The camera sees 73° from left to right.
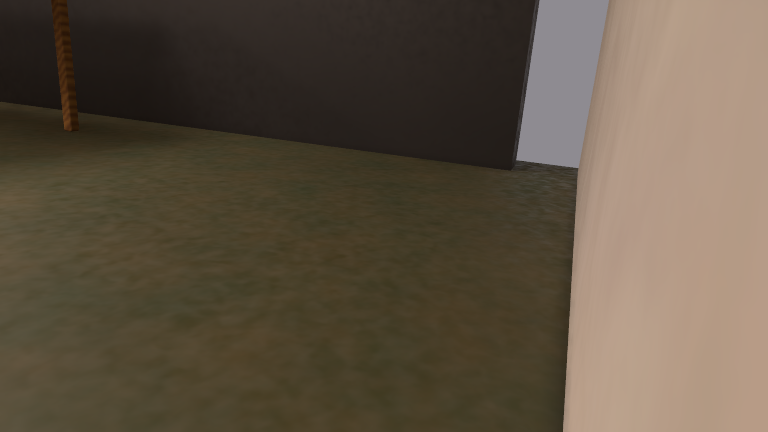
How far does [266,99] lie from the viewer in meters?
3.309

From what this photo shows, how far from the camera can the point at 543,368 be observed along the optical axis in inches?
39.40

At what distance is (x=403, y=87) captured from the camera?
9.792 feet

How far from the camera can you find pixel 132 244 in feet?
4.777

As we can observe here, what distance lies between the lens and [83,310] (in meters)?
1.087

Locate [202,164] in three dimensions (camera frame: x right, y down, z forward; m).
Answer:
(-0.863, -0.245, 2.491)

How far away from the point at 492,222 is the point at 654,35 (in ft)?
4.556

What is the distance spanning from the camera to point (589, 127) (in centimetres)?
225.5

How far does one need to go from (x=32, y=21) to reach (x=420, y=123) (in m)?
3.021

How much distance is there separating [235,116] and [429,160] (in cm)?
133.7

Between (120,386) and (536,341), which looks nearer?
(120,386)

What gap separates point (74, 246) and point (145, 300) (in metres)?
0.422

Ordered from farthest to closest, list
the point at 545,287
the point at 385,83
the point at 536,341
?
1. the point at 385,83
2. the point at 545,287
3. the point at 536,341

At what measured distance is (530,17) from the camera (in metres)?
2.667

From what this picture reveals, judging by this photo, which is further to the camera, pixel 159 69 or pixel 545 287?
pixel 159 69

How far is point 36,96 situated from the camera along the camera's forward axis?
3.987 metres

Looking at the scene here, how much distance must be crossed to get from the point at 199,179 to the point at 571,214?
5.057ft

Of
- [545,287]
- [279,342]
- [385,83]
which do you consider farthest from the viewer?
[385,83]

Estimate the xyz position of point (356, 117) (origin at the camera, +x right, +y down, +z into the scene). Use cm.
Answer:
(-16.4, -58.9, 312.9)

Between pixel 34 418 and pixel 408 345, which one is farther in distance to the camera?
pixel 408 345

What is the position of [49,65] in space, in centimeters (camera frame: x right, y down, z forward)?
(-246.9, -111.1, 386.5)

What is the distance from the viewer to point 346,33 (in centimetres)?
302.2
